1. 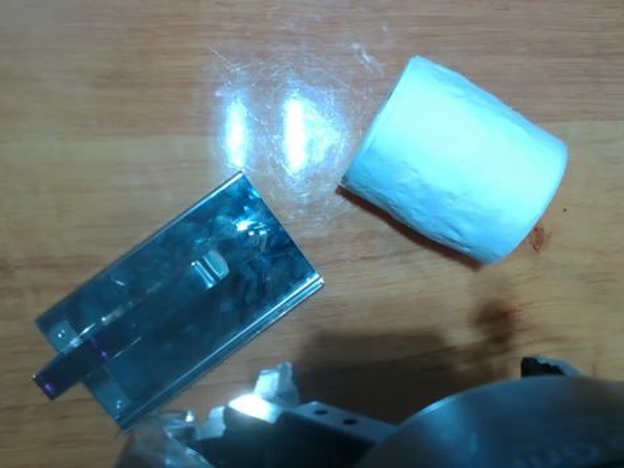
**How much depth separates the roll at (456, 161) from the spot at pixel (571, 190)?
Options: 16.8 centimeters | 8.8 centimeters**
8.8 centimeters

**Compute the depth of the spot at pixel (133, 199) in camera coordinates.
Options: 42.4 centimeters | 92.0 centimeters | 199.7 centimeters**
42.4 centimeters

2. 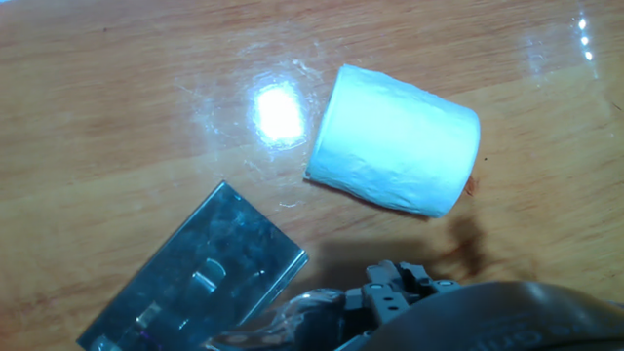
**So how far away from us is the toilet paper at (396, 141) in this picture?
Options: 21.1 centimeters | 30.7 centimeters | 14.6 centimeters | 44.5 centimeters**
30.7 centimeters

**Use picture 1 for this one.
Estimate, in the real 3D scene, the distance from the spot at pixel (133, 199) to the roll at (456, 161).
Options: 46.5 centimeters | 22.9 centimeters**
22.9 centimeters

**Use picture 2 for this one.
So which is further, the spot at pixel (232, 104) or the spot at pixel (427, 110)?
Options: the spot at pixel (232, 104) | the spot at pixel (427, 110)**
the spot at pixel (232, 104)

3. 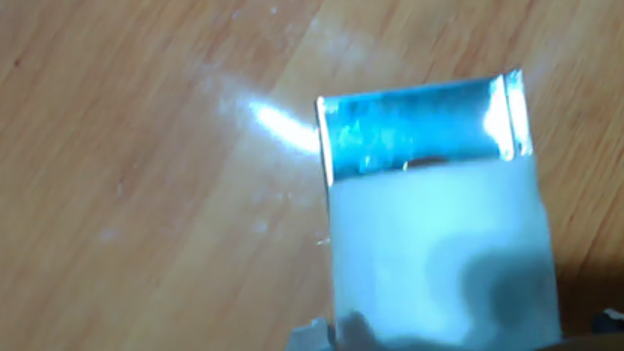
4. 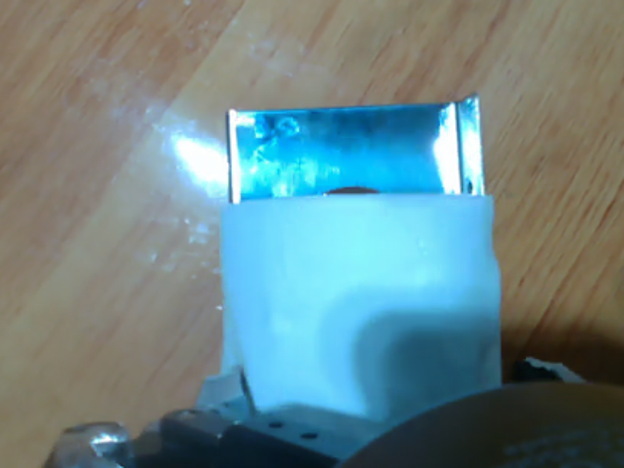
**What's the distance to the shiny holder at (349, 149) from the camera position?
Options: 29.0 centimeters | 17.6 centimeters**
29.0 centimeters

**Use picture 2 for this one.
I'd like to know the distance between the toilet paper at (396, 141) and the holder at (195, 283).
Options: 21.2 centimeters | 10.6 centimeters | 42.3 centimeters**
21.2 centimeters

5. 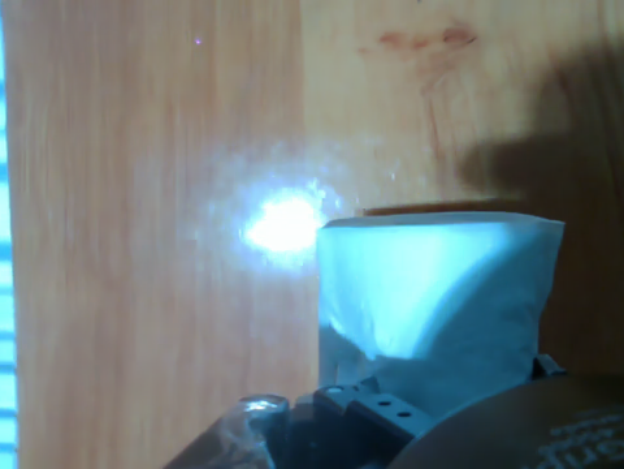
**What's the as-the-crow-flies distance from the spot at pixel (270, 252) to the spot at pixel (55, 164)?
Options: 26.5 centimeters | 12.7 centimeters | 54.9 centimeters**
12.7 centimeters

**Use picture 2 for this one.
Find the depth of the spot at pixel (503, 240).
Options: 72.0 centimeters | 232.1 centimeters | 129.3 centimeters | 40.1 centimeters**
40.1 centimeters

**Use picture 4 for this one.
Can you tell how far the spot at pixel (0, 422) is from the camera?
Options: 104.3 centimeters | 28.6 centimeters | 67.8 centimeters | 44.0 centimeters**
28.6 centimeters

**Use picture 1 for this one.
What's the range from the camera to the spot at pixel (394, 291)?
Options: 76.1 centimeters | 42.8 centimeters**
42.8 centimeters

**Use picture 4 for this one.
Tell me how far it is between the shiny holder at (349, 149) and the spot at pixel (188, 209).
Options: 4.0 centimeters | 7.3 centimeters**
7.3 centimeters

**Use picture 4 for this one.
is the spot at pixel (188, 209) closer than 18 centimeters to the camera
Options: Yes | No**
No

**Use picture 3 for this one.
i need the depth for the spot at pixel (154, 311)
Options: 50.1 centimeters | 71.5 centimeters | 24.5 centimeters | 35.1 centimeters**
35.1 centimeters

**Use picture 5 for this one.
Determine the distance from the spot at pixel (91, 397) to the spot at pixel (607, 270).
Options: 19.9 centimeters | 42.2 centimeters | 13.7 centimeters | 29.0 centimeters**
29.0 centimeters

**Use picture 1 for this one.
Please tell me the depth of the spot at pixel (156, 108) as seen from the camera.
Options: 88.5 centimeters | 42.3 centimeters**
42.3 centimeters

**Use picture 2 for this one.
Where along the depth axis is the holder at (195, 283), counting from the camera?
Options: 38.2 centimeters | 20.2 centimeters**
38.2 centimeters

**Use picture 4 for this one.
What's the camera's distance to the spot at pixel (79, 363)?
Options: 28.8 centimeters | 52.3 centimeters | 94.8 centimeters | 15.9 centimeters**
28.8 centimeters

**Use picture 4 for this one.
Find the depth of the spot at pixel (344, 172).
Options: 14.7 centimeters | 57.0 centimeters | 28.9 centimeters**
28.9 centimeters

